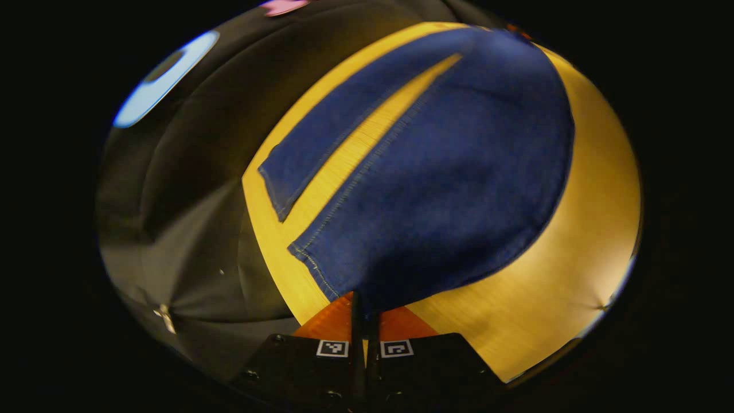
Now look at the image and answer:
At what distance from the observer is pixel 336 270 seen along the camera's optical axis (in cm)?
15.9

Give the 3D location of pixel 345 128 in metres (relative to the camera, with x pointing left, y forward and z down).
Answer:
(0.027, 0.214, -0.119)

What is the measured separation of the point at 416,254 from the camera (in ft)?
0.416

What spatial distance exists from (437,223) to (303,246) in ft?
0.467

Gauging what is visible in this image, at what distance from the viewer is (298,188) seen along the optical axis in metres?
0.226

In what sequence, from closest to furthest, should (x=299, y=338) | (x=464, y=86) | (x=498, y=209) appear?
(x=299, y=338) < (x=498, y=209) < (x=464, y=86)

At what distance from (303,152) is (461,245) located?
23.7 cm

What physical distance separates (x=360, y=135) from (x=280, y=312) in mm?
470

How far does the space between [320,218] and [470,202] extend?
14.3cm

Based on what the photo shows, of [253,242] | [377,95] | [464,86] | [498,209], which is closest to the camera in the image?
[498,209]

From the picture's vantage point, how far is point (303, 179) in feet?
0.741

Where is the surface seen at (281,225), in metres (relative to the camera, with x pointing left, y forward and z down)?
(0.118, 0.234, 0.024)

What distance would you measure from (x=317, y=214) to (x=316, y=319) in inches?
5.07

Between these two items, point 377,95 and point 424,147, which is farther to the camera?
point 377,95

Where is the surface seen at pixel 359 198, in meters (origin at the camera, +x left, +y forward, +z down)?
(0.007, 0.168, -0.012)

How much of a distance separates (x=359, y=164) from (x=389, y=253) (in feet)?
0.332

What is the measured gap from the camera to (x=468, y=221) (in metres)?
0.112

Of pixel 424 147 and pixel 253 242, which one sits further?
pixel 253 242

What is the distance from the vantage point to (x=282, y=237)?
0.736ft

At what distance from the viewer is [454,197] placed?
122mm

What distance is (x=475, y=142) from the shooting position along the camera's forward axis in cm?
12.2

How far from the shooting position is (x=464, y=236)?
11.1cm

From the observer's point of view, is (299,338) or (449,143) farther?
(449,143)
